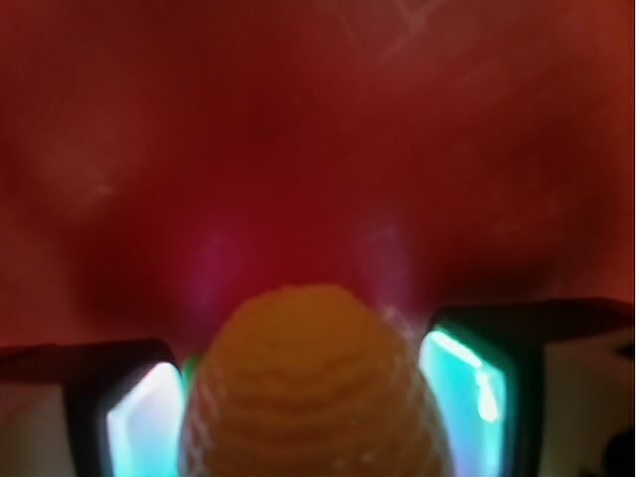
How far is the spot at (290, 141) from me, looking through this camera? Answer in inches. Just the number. 2.4
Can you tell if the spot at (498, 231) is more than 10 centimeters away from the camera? No.
